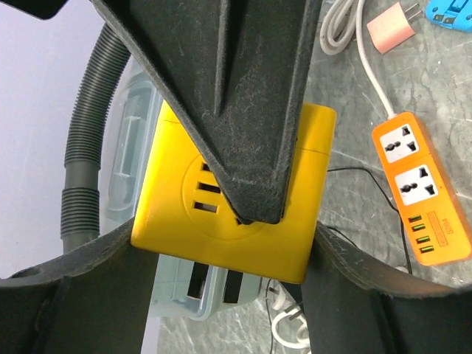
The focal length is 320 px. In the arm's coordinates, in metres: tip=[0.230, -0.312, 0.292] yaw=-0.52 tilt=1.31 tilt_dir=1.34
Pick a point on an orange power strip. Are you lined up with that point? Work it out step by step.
Orange power strip: pixel (439, 234)
Spot straight below the gripper: (421, 249)
Gap right in the image ~ 0.018 m
Gap up in the image ~ 0.013 m
Image right, in the arm's axes = (cos(yaw), sin(yaw)) = (cos(-0.52), sin(-0.52)) = (0.868, -0.497)
Image up, in the arm's axes = (-sin(yaw), cos(yaw)) = (0.497, 0.868)
Move = gap right * image right + gap up * image up = 0.018 * (0.868, -0.497) + 0.013 * (0.497, 0.868) = (0.022, 0.002) m
New position = tip + move = (0.230, -0.312) + (0.022, 0.002) = (0.252, -0.310) m
Distance to move = sqrt(0.022**2 + 0.002**2) = 0.022 m
Lined up (within 0.02 m)? 0.022 >= 0.02, so no
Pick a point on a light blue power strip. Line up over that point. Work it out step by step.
Light blue power strip: pixel (463, 15)
Spot straight below the gripper: (421, 249)
Gap right in the image ~ 0.074 m
Gap up in the image ~ 0.237 m
Image right, in the arm's axes = (cos(yaw), sin(yaw)) = (cos(-0.52), sin(-0.52)) = (0.868, -0.497)
Image up, in the arm's axes = (-sin(yaw), cos(yaw)) = (0.497, 0.868)
Move = gap right * image right + gap up * image up = 0.074 * (0.868, -0.497) + 0.237 * (0.497, 0.868) = (0.182, 0.169) m
New position = tip + move = (0.230, -0.312) + (0.182, 0.169) = (0.412, -0.143) m
Distance to move = sqrt(0.182**2 + 0.169**2) = 0.248 m
Already lined up (within 0.02 m)? 0.248 >= 0.02, so no
